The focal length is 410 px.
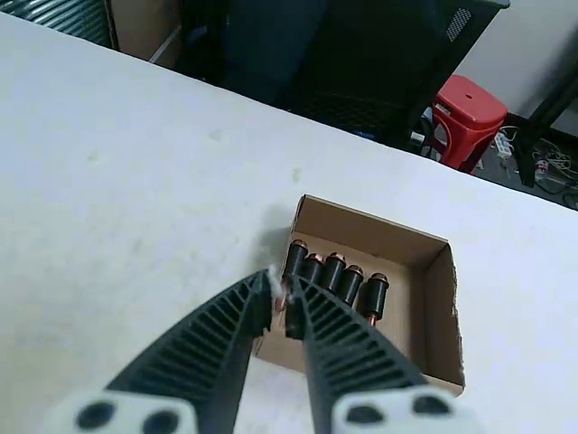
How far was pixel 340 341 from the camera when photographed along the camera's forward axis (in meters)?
0.100

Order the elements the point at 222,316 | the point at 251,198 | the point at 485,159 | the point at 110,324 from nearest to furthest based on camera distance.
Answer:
the point at 222,316 < the point at 110,324 < the point at 251,198 < the point at 485,159

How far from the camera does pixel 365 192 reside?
0.464 metres

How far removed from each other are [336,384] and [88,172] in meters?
0.377

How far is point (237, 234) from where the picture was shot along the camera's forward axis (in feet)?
1.260

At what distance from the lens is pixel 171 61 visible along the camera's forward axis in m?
1.452

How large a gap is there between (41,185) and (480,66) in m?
1.805

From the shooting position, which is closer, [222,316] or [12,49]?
[222,316]

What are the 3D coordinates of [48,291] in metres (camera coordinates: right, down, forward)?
(-0.189, 0.056, 0.310)

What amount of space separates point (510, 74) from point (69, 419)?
80.58 inches

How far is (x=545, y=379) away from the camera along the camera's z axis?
37.0cm

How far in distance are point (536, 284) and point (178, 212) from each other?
0.385 metres

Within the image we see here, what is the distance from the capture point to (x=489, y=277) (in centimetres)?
43.3

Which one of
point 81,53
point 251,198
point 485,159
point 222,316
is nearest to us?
point 222,316

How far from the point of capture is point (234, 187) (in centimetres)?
42.0

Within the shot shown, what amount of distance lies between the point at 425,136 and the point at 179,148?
1.940 ft

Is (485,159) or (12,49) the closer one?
(12,49)

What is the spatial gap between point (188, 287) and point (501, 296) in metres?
0.312

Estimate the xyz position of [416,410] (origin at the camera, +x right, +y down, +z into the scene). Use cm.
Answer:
(2.2, 3.6, 7.7)

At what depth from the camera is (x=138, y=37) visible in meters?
1.193

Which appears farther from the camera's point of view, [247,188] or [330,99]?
[330,99]

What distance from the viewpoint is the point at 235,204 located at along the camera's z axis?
406 mm

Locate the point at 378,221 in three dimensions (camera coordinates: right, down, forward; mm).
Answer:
(77, 4, 389)
